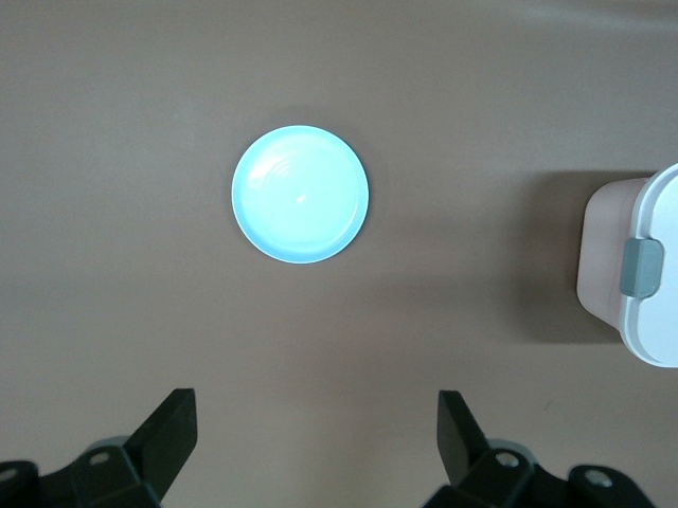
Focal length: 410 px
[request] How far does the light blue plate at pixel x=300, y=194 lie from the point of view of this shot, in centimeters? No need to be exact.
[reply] 57 cm
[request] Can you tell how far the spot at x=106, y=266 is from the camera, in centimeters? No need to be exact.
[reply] 58 cm
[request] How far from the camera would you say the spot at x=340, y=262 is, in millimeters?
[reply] 592 mm
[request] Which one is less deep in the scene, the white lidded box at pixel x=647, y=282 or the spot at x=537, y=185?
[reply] The white lidded box at pixel x=647, y=282
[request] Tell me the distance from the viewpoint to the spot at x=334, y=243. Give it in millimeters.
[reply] 577 mm
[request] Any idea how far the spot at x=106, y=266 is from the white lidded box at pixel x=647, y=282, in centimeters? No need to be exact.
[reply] 68 cm
